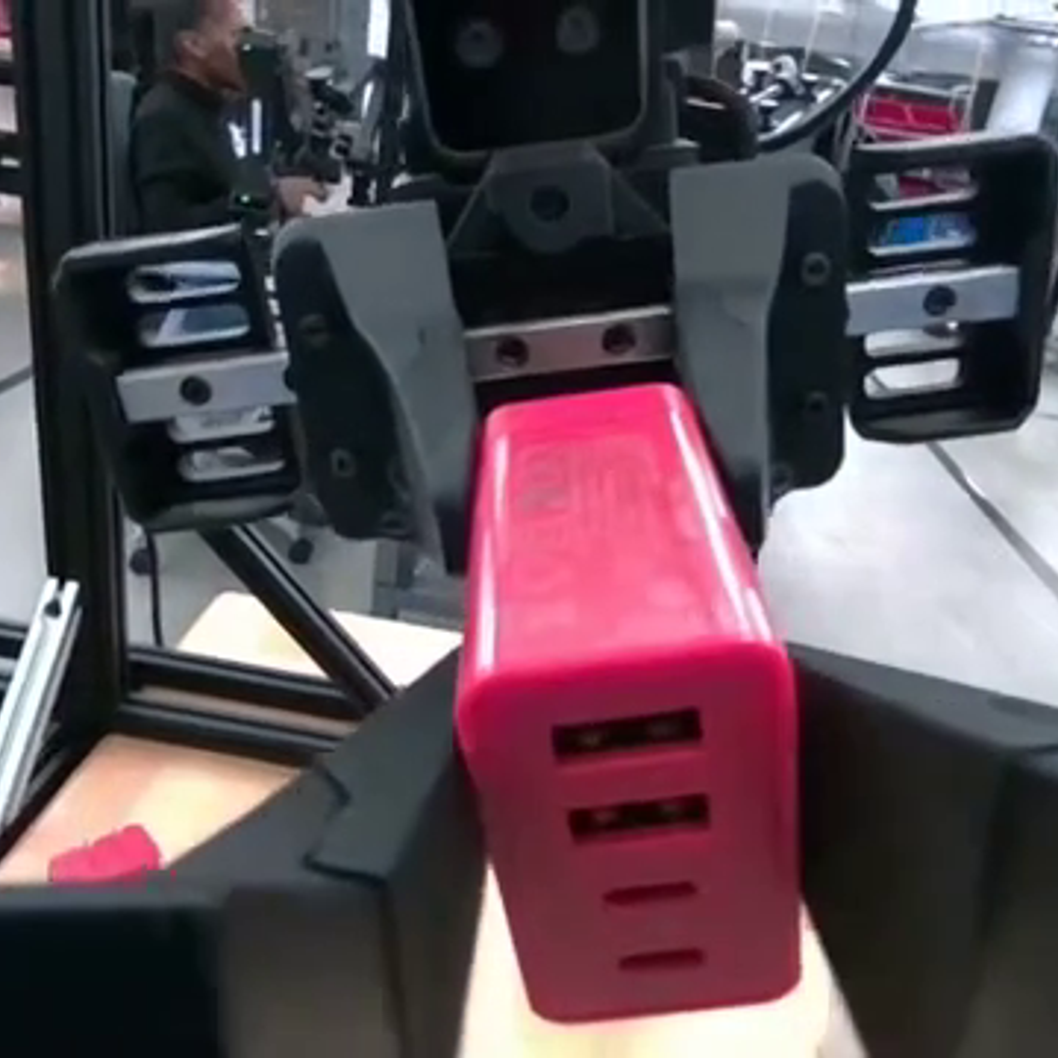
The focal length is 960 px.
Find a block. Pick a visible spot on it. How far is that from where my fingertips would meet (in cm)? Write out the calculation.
Where the fingertips would meet: pixel (635, 688), depth: about 10.9 cm
Block: pixel (618, 692), depth: about 7.5 cm
Ahead = object depth - fingertip depth = 7.5 - 10.9 = -3.4 cm
Right of the fingertips: about -0.5 cm
Down from the fingertips: about -0.5 cm
Distance = sqrt(ahead^2 + right^2 + down^2) = sqrt((-3.4)^2 + (-0.5)^2 + (-0.5)^2) = 3.5 cm
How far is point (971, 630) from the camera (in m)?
2.792
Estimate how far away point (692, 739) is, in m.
0.079
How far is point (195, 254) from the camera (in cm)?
18.0
